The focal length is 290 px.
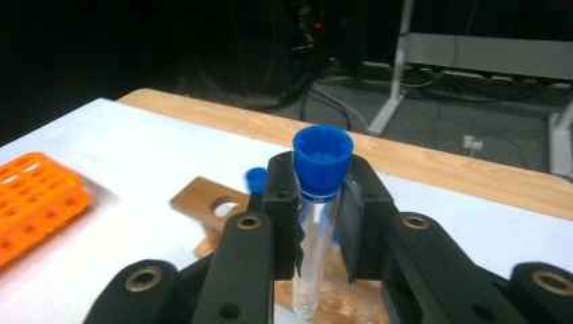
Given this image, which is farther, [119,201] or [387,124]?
[387,124]

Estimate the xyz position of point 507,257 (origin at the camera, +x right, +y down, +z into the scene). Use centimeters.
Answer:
(19.9, 8.6, 26.2)

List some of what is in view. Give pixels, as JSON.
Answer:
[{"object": "clear tube", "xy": [312, 259]}]

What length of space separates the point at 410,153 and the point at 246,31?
1281 millimetres

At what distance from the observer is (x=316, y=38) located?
1.933m

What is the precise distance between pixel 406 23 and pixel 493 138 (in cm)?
68.8

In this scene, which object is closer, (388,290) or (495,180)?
(388,290)

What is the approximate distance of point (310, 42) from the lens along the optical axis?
1.867 m

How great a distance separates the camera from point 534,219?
0.952ft

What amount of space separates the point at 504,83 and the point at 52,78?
2.298m

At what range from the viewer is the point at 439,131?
146.3cm

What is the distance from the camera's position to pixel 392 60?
205.7cm

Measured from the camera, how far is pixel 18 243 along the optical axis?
30.3cm

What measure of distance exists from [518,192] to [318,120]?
134.8cm

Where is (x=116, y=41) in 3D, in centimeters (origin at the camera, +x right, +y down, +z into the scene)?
(-74.9, -53.4, 129.3)

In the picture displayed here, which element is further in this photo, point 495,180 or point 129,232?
point 495,180

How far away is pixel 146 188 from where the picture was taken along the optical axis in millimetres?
382

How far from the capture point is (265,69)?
1.581 meters
